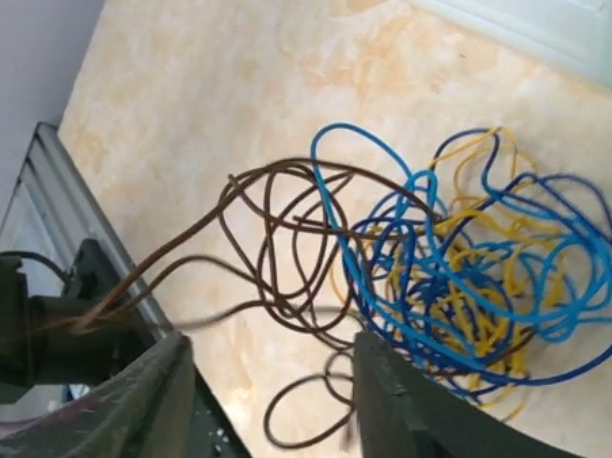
Work out which of the surface at (592, 328) and the surface at (194, 168) is closer to the camera.
surface at (592, 328)
Tell me the distance from the viewpoint to the surface at (367, 49). Answer in mm. Roughly is fine.
306
Which is at a greater distance from the camera, the surface at (38, 202) or the surface at (365, 58)?
surface at (38, 202)
Where along the depth axis is the surface at (573, 400), counting from the camera? Answer in mm. Roughly is fine.
207
Tell me how far into the scene the surface at (600, 109) sits, measured from the camera. Answer in mm. Roughly is fine.
218
What distance is there between the surface at (367, 49) and the surface at (194, 168)? Answer in mm. Roughly is fine.
155
I want to know how far the surface at (600, 109) is from the surface at (38, 202). Answer in mm. Roughly is fine.
543
How far is the surface at (573, 400) away from the surface at (365, 58)? Answer in mm. Roughly is fine.
189
